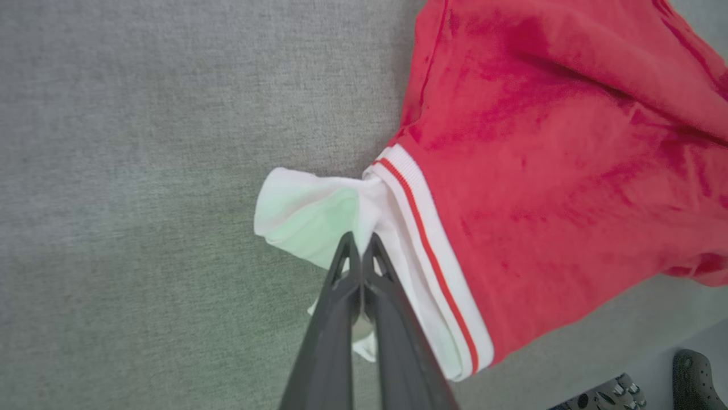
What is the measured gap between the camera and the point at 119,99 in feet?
0.378

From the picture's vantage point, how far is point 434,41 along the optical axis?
13.5 cm

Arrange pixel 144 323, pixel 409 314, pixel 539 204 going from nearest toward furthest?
pixel 409 314 < pixel 144 323 < pixel 539 204

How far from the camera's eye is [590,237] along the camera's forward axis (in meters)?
0.160

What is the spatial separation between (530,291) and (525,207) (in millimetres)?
45

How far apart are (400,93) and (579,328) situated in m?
0.190

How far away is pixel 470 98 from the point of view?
0.148m

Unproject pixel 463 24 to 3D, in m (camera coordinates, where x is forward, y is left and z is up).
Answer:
(0.141, -0.052, 0.088)

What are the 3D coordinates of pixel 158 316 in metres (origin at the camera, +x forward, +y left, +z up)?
(0.115, 0.087, -0.051)

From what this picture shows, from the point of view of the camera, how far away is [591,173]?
17.0 centimetres

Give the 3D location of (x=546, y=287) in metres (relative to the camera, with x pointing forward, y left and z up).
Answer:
(0.146, -0.098, -0.049)

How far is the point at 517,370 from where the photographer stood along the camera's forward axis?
0.165 m

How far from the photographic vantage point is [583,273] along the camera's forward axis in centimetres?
15.5

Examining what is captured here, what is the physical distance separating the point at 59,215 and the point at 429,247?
0.154m

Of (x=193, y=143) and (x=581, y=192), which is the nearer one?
(x=193, y=143)

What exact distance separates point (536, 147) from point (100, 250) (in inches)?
8.43

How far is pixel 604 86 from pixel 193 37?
233 millimetres

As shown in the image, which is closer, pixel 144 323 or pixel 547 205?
pixel 144 323

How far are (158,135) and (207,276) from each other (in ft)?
0.211

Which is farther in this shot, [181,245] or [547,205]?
[547,205]

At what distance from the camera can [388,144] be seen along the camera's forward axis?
135 mm

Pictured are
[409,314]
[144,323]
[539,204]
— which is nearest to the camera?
[409,314]

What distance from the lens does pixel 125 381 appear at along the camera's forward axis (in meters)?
0.112
